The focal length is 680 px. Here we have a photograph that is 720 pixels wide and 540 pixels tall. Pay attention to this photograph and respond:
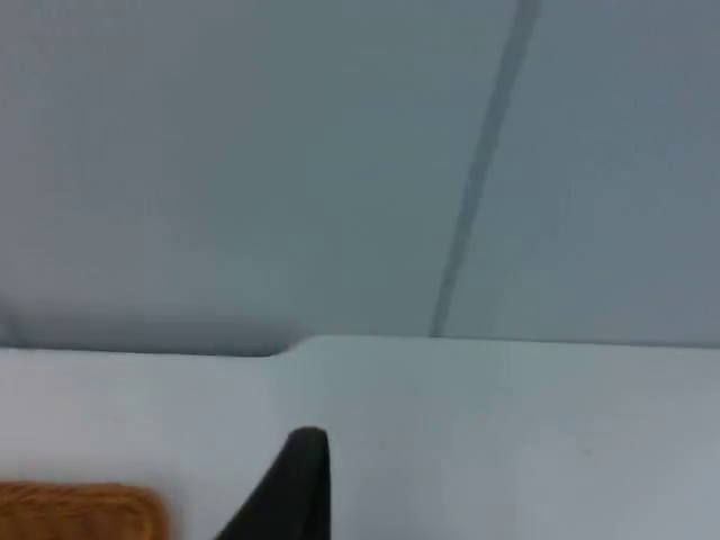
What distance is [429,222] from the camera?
522mm

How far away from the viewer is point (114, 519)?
489 millimetres

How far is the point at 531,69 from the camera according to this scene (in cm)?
41.1

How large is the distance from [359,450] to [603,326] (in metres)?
0.25

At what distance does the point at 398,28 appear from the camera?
39.2 centimetres

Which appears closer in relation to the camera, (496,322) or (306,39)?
(306,39)

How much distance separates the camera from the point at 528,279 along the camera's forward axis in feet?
1.90

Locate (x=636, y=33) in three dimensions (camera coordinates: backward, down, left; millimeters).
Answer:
(-388, -144, -155)

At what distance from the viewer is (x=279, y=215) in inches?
20.64

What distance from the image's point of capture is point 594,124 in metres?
0.44

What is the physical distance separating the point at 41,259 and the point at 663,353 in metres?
0.56

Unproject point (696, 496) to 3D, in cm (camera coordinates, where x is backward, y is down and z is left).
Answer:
(-56.0, 16.8, -27.3)

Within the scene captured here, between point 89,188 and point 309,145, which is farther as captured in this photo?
point 89,188

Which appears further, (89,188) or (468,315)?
(468,315)

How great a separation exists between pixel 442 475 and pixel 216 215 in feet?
0.91

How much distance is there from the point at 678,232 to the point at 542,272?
0.10 metres

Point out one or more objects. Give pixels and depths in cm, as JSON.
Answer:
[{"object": "basket", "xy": [73, 512], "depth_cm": 48.7}]

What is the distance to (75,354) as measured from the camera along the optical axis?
25.03 inches
